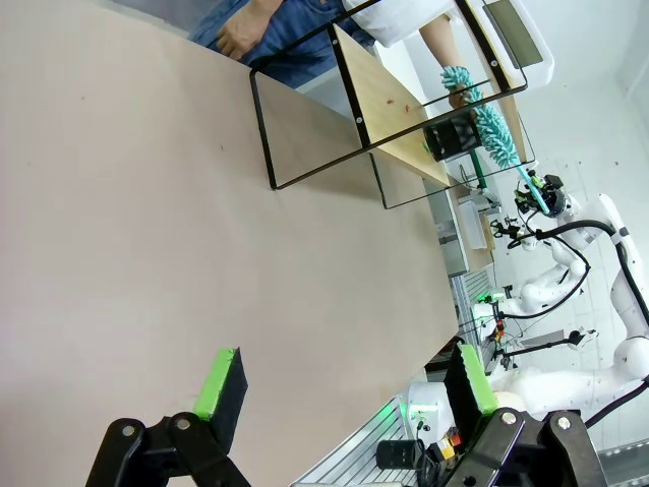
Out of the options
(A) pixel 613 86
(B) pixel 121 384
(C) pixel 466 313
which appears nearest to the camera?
(B) pixel 121 384

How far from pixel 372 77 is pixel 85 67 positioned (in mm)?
387

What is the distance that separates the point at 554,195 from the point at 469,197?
1.497 m

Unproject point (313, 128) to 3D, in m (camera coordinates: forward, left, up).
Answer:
(0.662, 0.020, 0.213)

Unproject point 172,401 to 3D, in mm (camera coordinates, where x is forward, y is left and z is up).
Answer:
(300, 141, -145)

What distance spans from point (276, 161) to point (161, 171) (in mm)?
211

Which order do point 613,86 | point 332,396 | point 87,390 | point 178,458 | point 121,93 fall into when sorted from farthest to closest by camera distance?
1. point 613,86
2. point 332,396
3. point 121,93
4. point 87,390
5. point 178,458

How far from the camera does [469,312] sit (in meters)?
1.960

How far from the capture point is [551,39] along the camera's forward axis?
230.7 centimetres

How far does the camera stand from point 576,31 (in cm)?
212.7

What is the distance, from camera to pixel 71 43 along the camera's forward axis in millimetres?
281

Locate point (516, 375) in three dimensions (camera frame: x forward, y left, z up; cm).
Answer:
(86.3, -52.1, -35.7)

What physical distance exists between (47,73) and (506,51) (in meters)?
0.526

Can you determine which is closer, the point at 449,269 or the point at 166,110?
the point at 166,110

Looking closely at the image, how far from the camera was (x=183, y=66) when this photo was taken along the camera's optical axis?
41.9 cm

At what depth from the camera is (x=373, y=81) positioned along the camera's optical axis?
50.0 centimetres

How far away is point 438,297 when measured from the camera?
101.3cm

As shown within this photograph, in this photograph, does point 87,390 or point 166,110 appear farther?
point 166,110

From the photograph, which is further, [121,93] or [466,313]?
[466,313]

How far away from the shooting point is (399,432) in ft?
2.953

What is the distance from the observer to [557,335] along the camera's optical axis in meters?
2.177

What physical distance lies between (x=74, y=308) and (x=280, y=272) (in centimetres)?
27.4

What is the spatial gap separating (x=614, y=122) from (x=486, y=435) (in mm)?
3793
